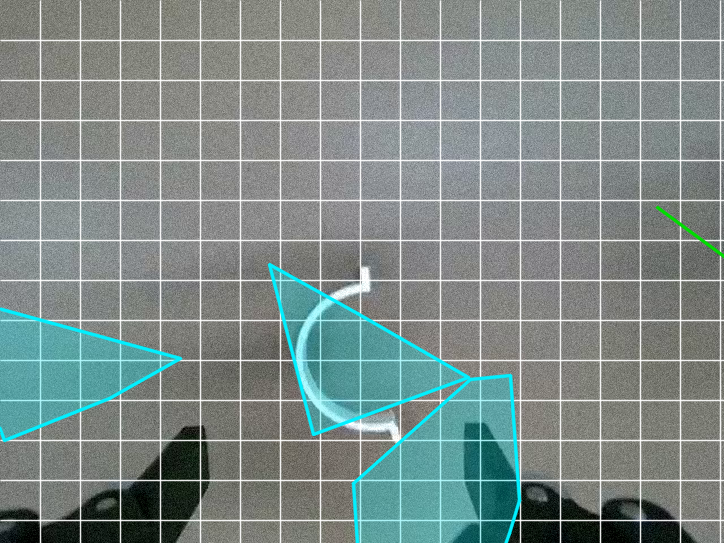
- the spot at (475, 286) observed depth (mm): 458
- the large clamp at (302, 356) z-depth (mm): 461
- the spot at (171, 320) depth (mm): 471
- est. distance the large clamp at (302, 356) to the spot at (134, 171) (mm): 259
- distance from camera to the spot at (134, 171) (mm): 447
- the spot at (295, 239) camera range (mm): 454
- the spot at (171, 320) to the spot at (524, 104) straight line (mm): 427
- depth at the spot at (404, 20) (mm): 420
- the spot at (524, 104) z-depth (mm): 429
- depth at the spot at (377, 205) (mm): 447
